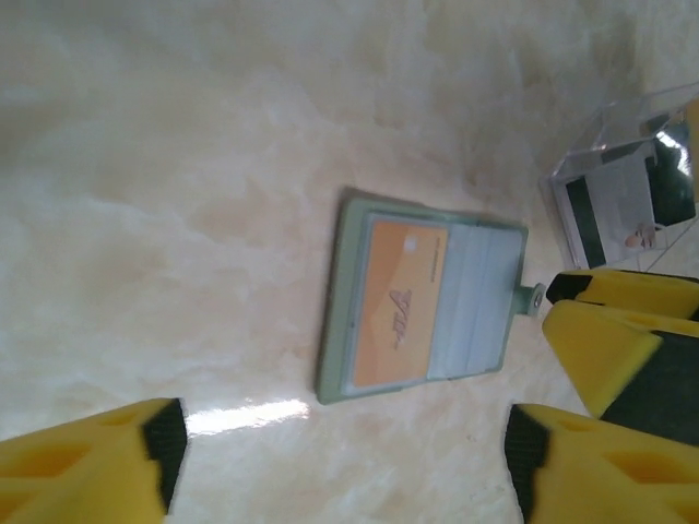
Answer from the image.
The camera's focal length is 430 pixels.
Relative to the end effector, the holder at x=437, y=311 falls on the right.
The holder at x=437, y=311 sits 24.8 centimeters from the camera.
